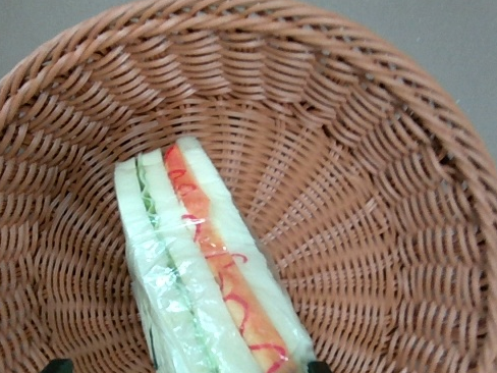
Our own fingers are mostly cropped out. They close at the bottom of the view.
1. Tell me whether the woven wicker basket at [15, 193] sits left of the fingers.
yes
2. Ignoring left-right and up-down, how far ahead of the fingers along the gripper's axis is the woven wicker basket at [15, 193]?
Around 2.3 in to go.
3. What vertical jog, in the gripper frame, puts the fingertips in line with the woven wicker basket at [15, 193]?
The gripper should go 2.7 in up.
